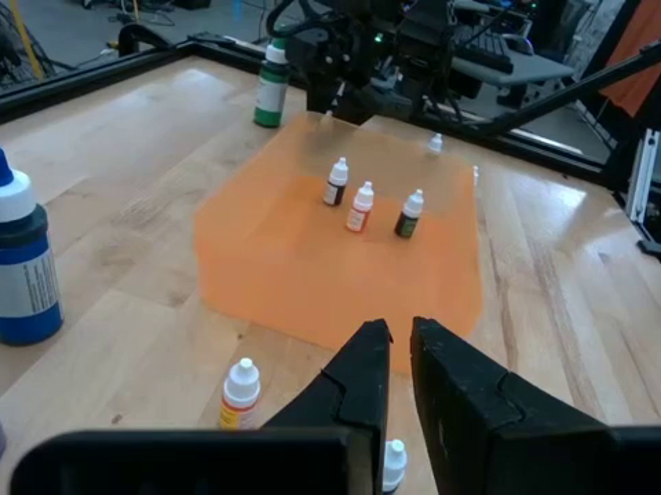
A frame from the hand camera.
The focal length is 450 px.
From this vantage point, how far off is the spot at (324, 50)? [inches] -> 18.4in, roughly.
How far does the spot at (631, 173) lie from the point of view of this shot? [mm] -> Somewhere near 676mm.
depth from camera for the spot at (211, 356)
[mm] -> It's about 277mm away.
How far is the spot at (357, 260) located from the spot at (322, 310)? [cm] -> ~11.5cm
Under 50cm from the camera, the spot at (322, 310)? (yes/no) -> yes
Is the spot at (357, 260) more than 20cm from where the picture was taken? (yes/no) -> yes
